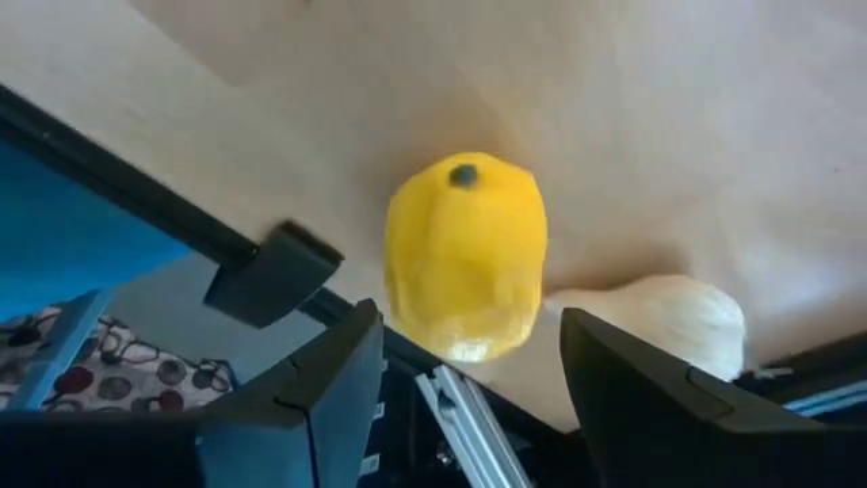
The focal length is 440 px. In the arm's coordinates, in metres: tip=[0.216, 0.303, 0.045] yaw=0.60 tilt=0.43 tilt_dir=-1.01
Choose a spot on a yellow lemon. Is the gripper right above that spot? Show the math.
Yellow lemon: at (465, 254)
Where the gripper would land: (479, 319)
Gap right in the picture: about -0.004 m
Gap up in the picture: about 0.017 m
Picture right, in the arm's axes = (cos(yaw), sin(yaw)) = (cos(0.60), sin(0.60)) = (0.825, 0.565)
Picture up, in the arm's axes = (-sin(yaw), cos(yaw)) = (-0.565, 0.825)
Move = gap right * picture right + gap up * picture up = -0.004 * (0.825, 0.565) + 0.017 * (-0.565, 0.825) = (-0.013, 0.012) m
Goal = tip + move = (0.216, 0.303) + (-0.013, 0.012) = (0.203, 0.315) m
Distance to move = sqrt((-0.013)^2 + 0.012^2) = 0.018 m
Lined up (within 0.02 m)? 0.018 < 0.02, so yes
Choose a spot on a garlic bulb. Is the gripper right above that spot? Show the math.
Garlic bulb: at (663, 315)
Where the gripper would land: (479, 319)
Gap right in the picture: about 0.064 m
Gap up in the picture: about -0.028 m
Picture right, in the arm's axes = (cos(yaw), sin(yaw)) = (cos(0.60), sin(0.60)) = (0.825, 0.565)
Picture up, in the arm's axes = (-sin(yaw), cos(yaw)) = (-0.565, 0.825)
Move = gap right * picture right + gap up * picture up = 0.064 * (0.825, 0.565) + (-0.028) * (-0.565, 0.825) = (0.069, 0.013) m
Goal = tip + move = (0.216, 0.303) + (0.069, 0.013) = (0.285, 0.316) m
Distance to move = sqrt(0.069^2 + 0.013^2) = 0.070 m
Lined up (within 0.02 m)? 0.070 >= 0.02, so no
